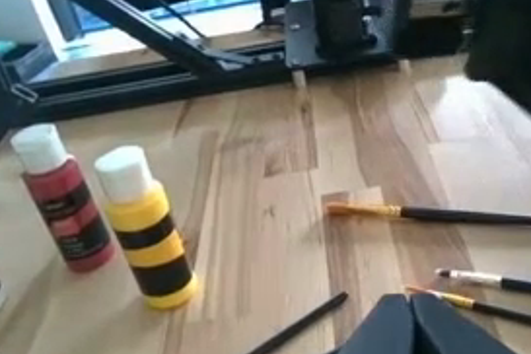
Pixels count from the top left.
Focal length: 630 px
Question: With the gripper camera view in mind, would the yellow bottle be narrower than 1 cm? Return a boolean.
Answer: false

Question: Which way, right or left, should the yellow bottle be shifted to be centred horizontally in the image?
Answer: right

